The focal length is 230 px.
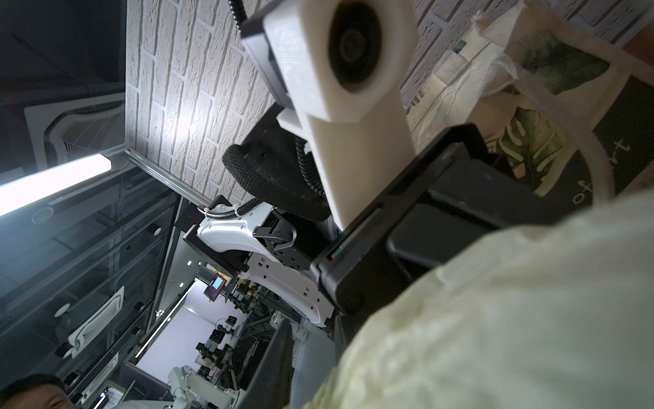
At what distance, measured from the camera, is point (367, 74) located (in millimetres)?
68

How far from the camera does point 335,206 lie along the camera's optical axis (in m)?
0.10

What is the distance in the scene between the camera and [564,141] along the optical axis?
0.647 ft

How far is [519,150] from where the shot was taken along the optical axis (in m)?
0.20

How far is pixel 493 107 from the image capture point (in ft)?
0.63

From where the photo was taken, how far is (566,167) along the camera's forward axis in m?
0.20

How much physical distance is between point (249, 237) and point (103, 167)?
2.391 feet

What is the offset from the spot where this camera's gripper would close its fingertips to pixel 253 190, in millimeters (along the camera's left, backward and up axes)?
(38, -57, 56)

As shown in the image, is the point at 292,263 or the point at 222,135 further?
the point at 222,135

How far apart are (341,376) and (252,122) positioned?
2.216 ft

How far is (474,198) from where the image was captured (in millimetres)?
75

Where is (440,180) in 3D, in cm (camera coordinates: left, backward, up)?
(-4.8, -8.6, 0.7)

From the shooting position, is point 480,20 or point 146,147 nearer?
point 480,20

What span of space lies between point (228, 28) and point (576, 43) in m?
0.63

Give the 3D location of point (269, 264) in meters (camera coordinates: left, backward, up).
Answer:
(0.083, -0.435, -0.115)

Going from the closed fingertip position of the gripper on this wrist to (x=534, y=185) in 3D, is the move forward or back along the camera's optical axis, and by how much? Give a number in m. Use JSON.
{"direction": "forward", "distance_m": 0.117}

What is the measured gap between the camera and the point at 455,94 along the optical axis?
13.89 inches

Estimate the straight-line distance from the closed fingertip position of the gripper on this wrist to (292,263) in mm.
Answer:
147

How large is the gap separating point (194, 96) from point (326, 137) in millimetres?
735

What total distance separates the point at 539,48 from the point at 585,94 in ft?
0.18

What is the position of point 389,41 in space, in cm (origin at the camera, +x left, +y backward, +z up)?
(-2.2, -6.7, 4.3)

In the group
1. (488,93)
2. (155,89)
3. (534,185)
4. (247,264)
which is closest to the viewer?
(488,93)

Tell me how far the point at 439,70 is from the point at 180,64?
646 millimetres

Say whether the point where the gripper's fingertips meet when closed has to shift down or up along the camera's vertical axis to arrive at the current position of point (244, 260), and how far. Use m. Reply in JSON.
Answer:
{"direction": "down", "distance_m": 0.055}

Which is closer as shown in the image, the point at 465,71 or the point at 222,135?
the point at 465,71

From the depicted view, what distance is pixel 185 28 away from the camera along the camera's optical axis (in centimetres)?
58.6

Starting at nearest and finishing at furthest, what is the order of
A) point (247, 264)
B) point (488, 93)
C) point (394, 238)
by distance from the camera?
point (394, 238) < point (488, 93) < point (247, 264)
